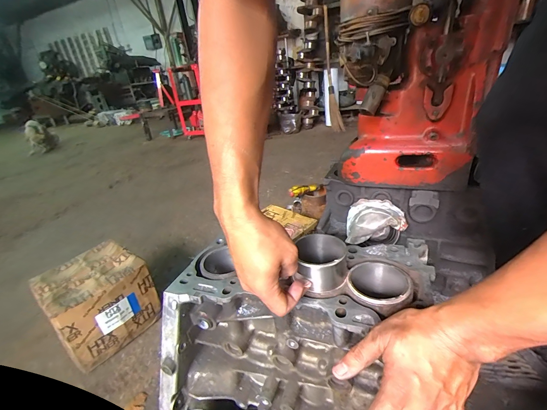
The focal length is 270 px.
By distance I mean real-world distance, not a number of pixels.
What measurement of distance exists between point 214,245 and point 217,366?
198 millimetres

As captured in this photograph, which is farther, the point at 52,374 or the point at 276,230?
the point at 52,374

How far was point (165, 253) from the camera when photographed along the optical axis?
3.303 feet

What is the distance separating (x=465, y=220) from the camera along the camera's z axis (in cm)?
64.5

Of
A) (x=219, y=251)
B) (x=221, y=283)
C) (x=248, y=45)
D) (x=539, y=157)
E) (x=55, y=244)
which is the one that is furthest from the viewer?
(x=55, y=244)

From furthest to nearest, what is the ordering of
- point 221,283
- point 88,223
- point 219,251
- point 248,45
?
1. point 88,223
2. point 219,251
3. point 221,283
4. point 248,45

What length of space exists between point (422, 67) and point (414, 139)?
0.145 meters

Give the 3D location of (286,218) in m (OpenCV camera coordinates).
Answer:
(0.036, 0.039, 0.776)

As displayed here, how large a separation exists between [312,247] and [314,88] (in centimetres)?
243.7

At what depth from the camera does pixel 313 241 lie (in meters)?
0.413

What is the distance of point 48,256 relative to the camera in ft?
3.582

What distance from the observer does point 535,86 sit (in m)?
0.297

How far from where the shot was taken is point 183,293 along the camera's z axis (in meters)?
0.402

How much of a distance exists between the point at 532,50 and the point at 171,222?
121.2cm

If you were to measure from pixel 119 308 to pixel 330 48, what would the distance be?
247.1cm

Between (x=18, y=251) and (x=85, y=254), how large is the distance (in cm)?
73.9

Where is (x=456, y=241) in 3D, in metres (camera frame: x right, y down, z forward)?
(0.443, 0.088, 0.655)

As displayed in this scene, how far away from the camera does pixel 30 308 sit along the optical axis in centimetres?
85.0

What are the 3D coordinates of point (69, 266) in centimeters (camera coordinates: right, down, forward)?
(-51.9, 15.7, 69.0)

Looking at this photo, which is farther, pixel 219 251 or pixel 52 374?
pixel 52 374

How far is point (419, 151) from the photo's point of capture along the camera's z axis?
1.948ft

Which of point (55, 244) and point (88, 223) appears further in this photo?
point (88, 223)

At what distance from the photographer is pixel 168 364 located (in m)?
0.400
